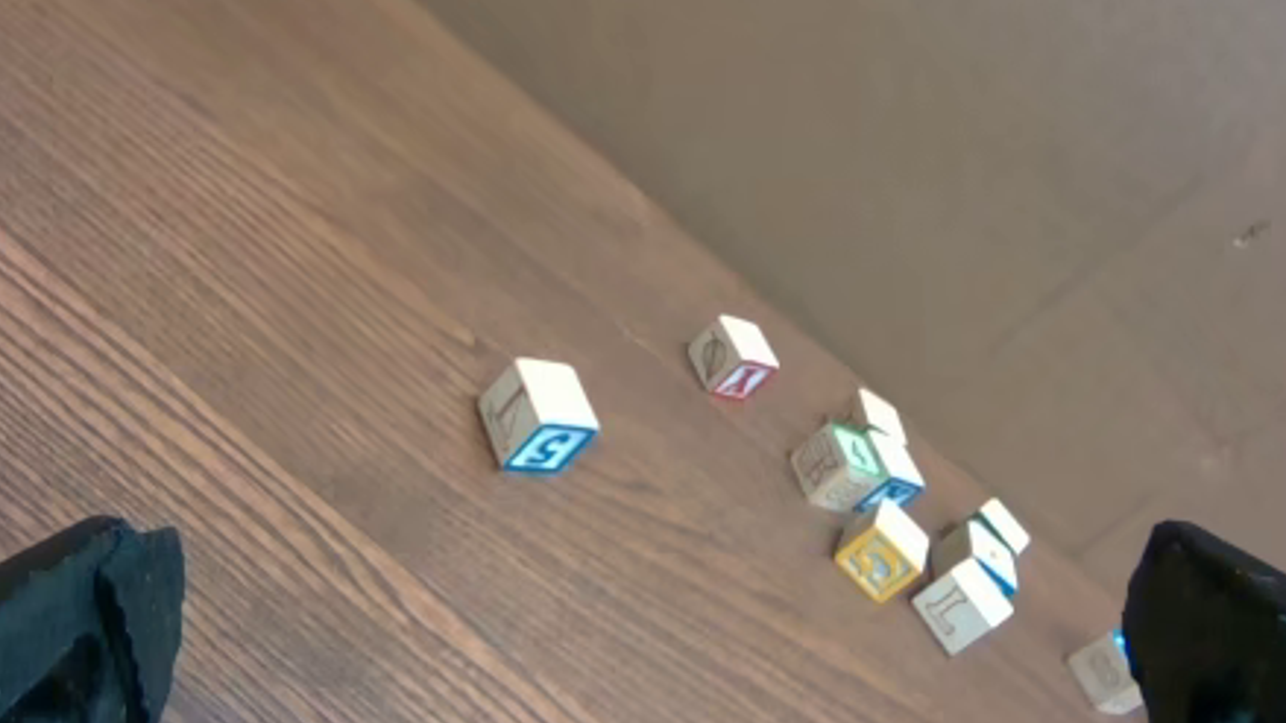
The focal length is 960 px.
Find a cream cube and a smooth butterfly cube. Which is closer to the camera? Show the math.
Cream cube: pixel (534, 408), depth ≈ 34.7 cm
Smooth butterfly cube: pixel (886, 542), depth ≈ 44.5 cm
Comparison: 34.7 < 44.5
Closer: cream cube
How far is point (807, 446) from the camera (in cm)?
49.5
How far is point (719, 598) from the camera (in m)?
0.38
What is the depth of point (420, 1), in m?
0.67
